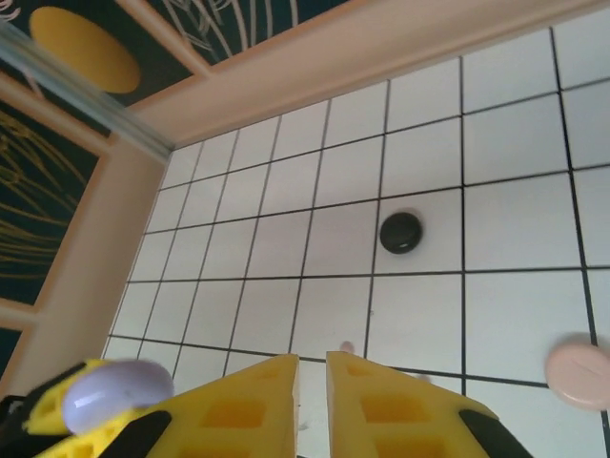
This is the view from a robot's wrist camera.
Turn the image a quarter turn counterclockwise. Which of the pink disc at x=579, y=372 or the black disc at x=400, y=232 would then be further left?
the black disc
The black disc at x=400, y=232 is not as close as the pink disc at x=579, y=372 to which side edge of the photo, left or right?
right
Should someone behind the camera, looking the same way, grab the pink disc at x=579, y=372 with their left or right hand if they want to reach across their body?
left
Starting at the middle of the photo, does the path to the black disc at x=400, y=232 head away from or towards the right border?
towards
Which would a lidar pulse from the camera bounce back from later: the black disc at x=400, y=232 or the pink disc at x=579, y=372?
the black disc
